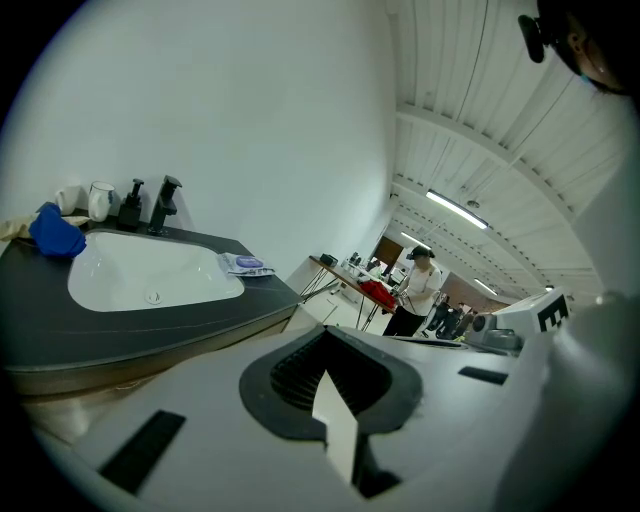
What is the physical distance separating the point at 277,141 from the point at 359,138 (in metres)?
0.801

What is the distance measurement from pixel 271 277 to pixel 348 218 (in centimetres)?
140.5

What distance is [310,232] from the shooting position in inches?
49.66

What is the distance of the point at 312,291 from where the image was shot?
2.116 m

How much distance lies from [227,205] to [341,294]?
288.9 centimetres

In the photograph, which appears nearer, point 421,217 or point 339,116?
point 339,116

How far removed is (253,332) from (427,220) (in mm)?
4060

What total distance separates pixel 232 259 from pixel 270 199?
42.0 cm

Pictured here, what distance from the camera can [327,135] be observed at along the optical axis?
2.515 feet

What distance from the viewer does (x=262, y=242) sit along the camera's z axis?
87.6 centimetres

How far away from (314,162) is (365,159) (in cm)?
74.6

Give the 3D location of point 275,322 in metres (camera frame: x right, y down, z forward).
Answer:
(-0.140, 0.206, 0.427)

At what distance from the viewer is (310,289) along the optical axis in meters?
2.014

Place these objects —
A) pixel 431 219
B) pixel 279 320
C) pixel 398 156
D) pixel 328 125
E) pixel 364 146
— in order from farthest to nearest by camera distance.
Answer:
1. pixel 431 219
2. pixel 398 156
3. pixel 364 146
4. pixel 328 125
5. pixel 279 320

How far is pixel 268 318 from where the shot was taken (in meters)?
0.370

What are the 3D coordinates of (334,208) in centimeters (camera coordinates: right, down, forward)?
(12.1, -43.4, 135.9)

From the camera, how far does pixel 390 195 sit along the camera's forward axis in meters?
2.979

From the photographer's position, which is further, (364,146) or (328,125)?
(364,146)

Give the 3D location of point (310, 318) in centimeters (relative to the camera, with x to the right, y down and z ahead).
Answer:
(-13.3, 77.5, 175.9)

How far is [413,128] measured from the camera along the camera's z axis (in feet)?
4.175

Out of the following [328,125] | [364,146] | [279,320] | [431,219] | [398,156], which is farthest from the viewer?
[431,219]

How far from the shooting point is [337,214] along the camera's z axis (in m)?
1.471

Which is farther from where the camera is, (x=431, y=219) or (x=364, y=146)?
(x=431, y=219)
